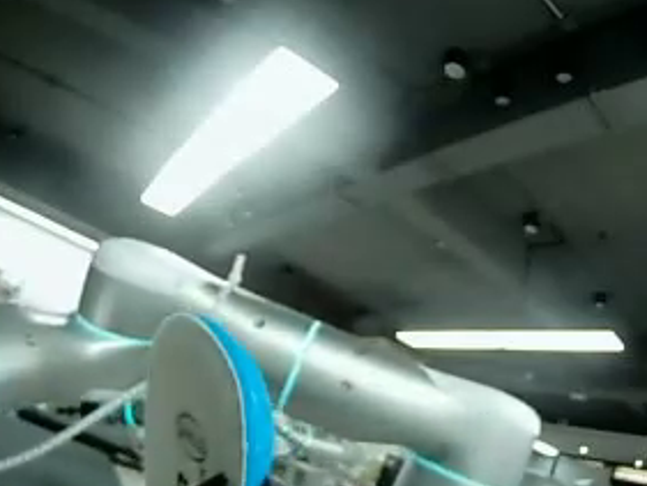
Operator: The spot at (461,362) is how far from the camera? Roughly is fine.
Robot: About 17 ft.
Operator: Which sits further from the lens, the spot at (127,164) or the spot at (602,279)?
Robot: The spot at (127,164) is farther.
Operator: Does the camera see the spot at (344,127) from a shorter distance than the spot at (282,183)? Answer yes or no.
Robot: Yes
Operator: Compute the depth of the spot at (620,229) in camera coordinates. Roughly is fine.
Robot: The spot at (620,229) sits about 9 ft away.
